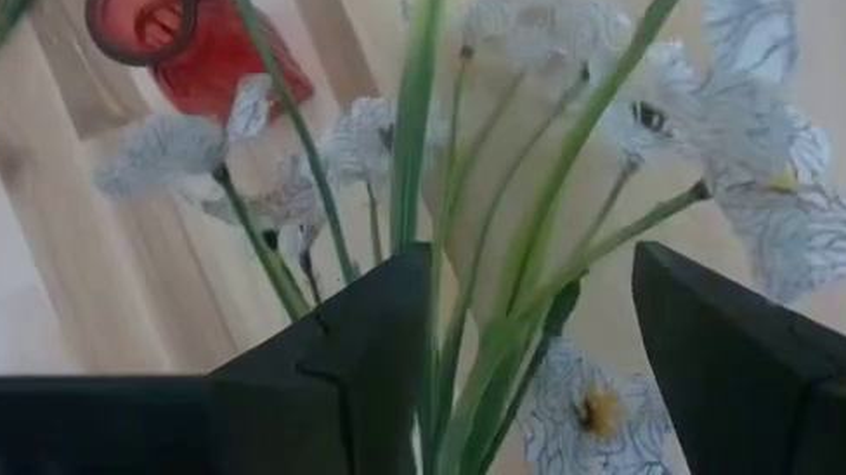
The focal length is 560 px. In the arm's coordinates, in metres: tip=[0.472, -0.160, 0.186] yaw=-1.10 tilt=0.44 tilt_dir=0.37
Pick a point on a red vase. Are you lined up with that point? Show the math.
Red vase: at (169, 26)
Going straight down, the gripper lands at: (508, 244)
Offset right in the image ≈ -0.115 m
Offset up in the image ≈ 0.073 m
Image right, in the arm's axes = (cos(yaw), sin(yaw)) = (cos(-1.10), sin(-1.10)) = (0.454, -0.891)
Image up, in the arm's axes = (-sin(yaw), cos(yaw)) = (0.891, 0.454)
Move = offset right × image right + offset up × image up = -0.115 × (0.454, -0.891) + 0.073 × (0.891, 0.454) = (0.013, 0.136) m
Goal = tip + move = (0.472, -0.160) + (0.013, 0.136) = (0.485, -0.024) m
Length of the move = √(0.013² + 0.136²) = 0.137 m
Lined up (within 0.02 m)? 0.137 ≥ 0.02, so no
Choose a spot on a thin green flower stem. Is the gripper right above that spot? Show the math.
Thin green flower stem: at (273, 65)
Going straight down, the gripper lands at: (508, 244)
Offset right in the image ≈ -0.098 m
Offset up in the image ≈ 0.076 m
Image right, in the arm's axes = (cos(yaw), sin(yaw)) = (cos(-1.10), sin(-1.10)) = (0.454, -0.891)
Image up, in the arm's axes = (-sin(yaw), cos(yaw)) = (0.891, 0.454)
Move = offset right × image right + offset up × image up = -0.098 × (0.454, -0.891) + 0.076 × (0.891, 0.454) = (0.023, 0.122) m
Goal = tip + move = (0.472, -0.160) + (0.023, 0.122) = (0.495, -0.038) m
Length of the move = √(0.023² + 0.122²) = 0.124 m
Lined up (within 0.02 m)? 0.124 ≥ 0.02, so no
